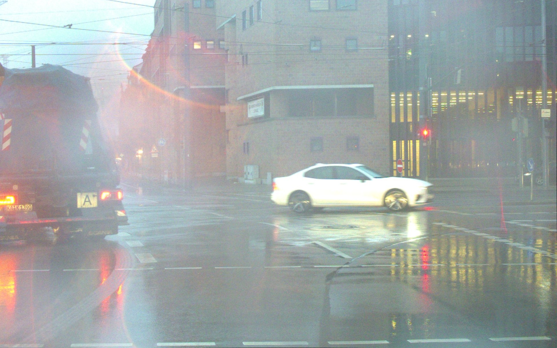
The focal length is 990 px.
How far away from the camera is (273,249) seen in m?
29.5

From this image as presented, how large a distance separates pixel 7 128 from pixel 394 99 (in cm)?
4957

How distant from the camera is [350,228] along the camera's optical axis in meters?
28.6

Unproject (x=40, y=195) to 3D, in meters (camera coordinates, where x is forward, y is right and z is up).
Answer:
(18.36, -4.36, -0.45)

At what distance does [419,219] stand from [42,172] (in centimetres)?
1270

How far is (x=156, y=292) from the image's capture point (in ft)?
62.5

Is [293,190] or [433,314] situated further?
[293,190]

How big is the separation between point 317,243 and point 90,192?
11.5 m

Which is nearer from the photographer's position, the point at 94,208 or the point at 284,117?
the point at 94,208

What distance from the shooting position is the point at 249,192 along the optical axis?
2951cm

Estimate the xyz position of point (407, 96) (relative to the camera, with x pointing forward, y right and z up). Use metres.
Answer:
(66.61, 8.77, 4.92)

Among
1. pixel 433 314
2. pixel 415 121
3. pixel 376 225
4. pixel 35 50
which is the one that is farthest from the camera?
pixel 415 121

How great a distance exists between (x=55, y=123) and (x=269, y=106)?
2092 inches

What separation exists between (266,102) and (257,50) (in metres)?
4.47

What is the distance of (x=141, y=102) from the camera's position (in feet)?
63.2

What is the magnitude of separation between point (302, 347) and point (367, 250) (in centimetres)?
2036

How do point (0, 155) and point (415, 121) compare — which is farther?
point (415, 121)

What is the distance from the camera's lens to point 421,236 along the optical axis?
1118 inches

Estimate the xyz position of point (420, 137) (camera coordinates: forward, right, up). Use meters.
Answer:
(66.34, 9.59, 2.19)

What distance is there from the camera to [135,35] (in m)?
19.2

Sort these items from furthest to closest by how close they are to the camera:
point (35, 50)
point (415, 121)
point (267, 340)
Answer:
point (415, 121), point (35, 50), point (267, 340)

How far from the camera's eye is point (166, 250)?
62.4 ft

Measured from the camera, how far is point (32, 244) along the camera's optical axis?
1806 cm
